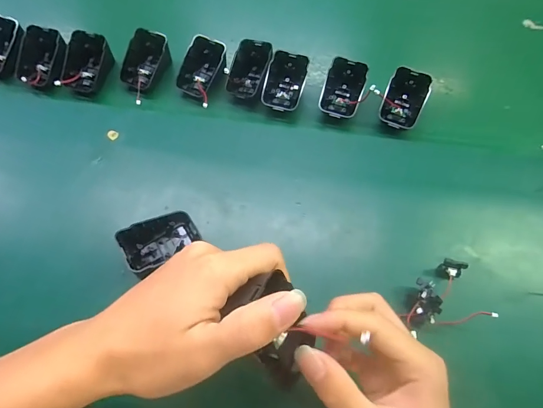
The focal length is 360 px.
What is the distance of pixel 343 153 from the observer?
1.382 ft

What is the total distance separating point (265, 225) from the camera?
364 mm

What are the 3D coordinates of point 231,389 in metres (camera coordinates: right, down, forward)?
(-0.050, 0.232, 0.462)

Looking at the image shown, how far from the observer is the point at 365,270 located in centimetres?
34.8

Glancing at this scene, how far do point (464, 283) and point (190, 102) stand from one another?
355mm

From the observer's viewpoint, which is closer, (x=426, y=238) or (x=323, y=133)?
(x=426, y=238)

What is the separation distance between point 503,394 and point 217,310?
273mm

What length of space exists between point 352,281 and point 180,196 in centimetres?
19.3

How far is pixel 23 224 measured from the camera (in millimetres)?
379

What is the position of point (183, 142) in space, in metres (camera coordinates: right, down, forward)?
(-0.099, -0.069, 0.404)

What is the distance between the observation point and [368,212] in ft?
1.24

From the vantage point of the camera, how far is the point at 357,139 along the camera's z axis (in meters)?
0.42

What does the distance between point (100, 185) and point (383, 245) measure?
29.8 centimetres

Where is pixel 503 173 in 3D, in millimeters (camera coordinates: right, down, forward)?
(260, -34, 397)

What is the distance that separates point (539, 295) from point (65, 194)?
0.48m

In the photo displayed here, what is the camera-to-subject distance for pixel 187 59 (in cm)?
43.0

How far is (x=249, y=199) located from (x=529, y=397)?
0.990ft

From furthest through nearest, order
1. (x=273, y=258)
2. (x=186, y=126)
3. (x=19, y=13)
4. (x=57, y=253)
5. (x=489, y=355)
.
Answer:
(x=19, y=13) > (x=186, y=126) > (x=57, y=253) > (x=489, y=355) > (x=273, y=258)

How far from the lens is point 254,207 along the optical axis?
0.37 meters

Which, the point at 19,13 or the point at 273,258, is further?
the point at 19,13

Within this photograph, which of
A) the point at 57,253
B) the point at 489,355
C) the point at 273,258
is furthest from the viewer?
the point at 57,253

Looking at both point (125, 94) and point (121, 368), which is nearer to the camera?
point (121, 368)

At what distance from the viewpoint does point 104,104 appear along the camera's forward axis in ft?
1.41
